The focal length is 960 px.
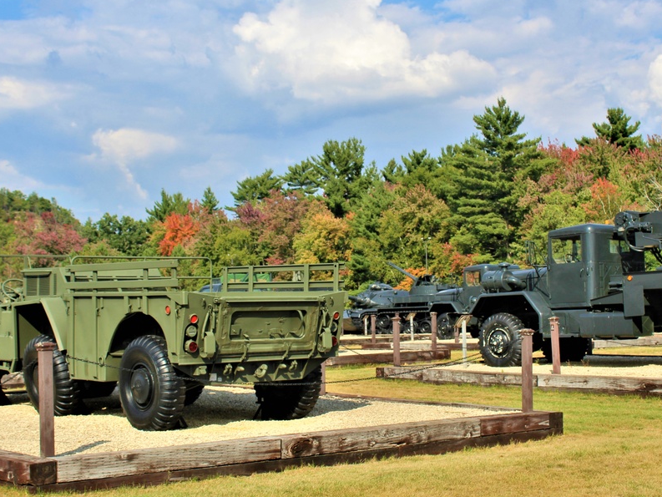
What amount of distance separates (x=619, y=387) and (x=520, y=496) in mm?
6617

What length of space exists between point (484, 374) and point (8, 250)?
61182 mm

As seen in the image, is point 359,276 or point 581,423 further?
point 359,276

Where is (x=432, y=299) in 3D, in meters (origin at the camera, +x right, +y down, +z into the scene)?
(3.53, 1.77, 33.13)

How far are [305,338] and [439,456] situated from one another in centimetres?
197

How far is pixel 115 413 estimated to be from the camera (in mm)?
11019

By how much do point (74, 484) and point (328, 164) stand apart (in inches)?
2858

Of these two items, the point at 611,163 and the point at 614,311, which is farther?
the point at 611,163

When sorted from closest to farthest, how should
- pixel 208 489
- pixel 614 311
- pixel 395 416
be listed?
pixel 208 489 → pixel 395 416 → pixel 614 311

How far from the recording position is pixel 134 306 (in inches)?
376

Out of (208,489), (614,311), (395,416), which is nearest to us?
(208,489)

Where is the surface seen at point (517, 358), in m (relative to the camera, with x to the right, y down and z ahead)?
(3.42, 2.02, 17.47)

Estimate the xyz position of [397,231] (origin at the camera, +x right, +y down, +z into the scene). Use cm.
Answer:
(401, -100, 5733)

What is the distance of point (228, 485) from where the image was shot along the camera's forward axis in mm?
7304

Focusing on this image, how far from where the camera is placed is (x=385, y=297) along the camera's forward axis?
3567 cm

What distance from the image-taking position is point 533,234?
44647 mm

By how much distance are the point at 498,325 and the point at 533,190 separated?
1368 inches

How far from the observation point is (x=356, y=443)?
836 cm

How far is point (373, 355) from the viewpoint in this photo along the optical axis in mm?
19796

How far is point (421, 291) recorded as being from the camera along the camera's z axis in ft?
112

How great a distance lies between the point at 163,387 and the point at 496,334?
9900 mm

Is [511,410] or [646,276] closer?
[511,410]

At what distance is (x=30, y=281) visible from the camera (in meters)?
11.7
